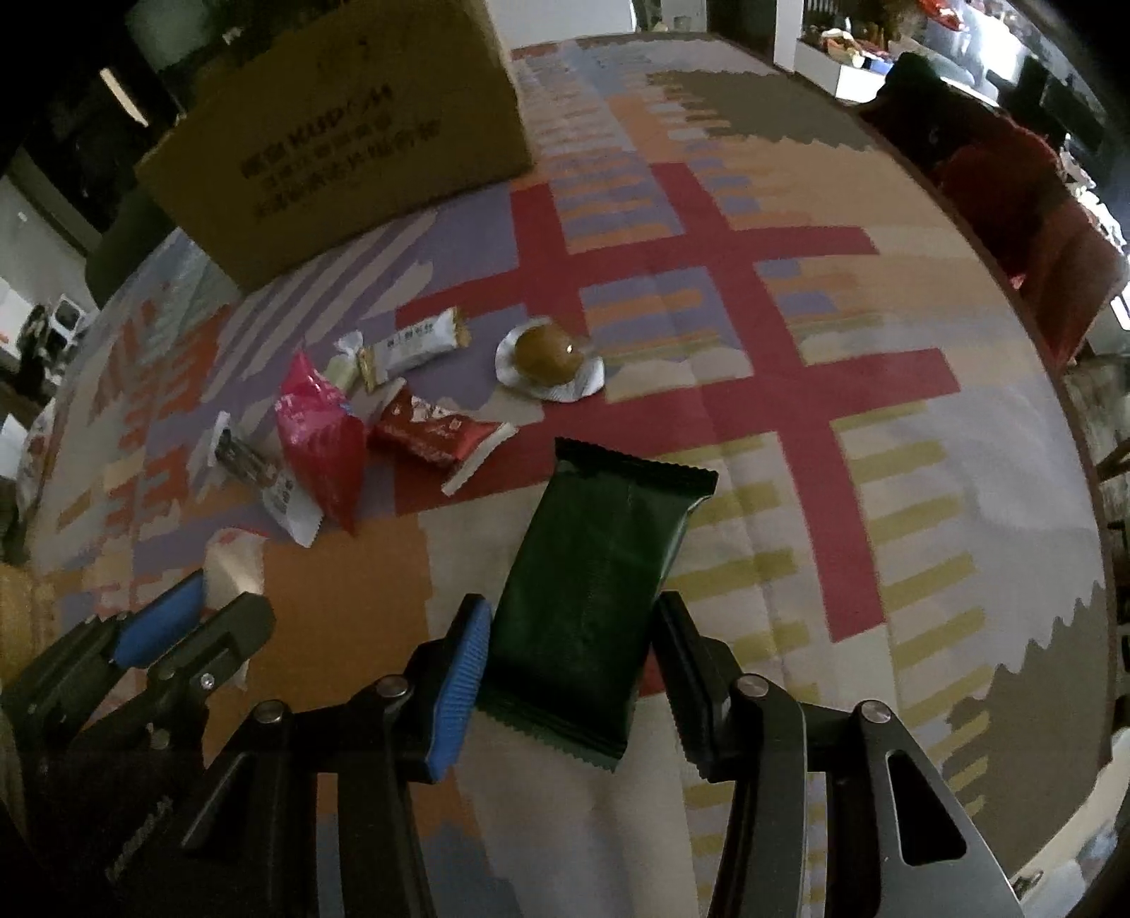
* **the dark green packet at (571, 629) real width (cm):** 4
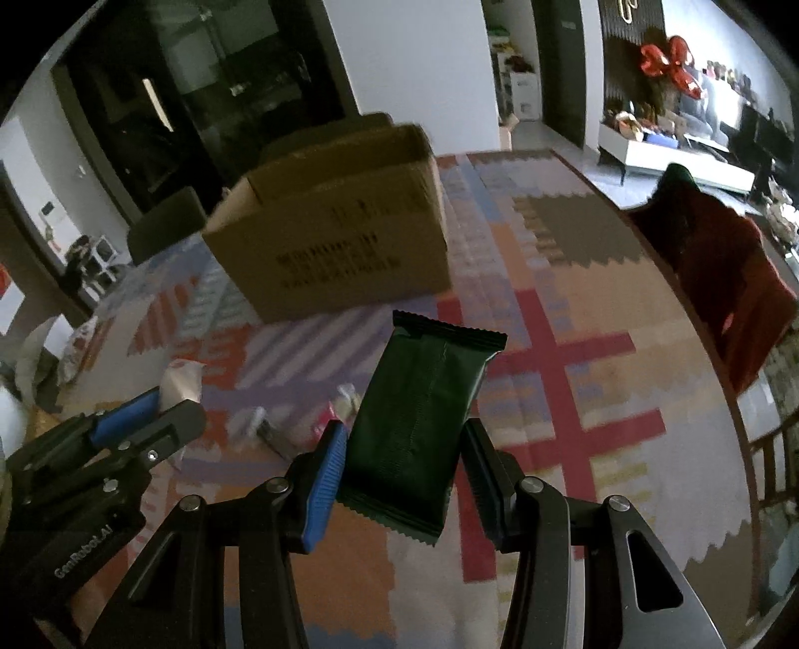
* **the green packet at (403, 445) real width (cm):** 4
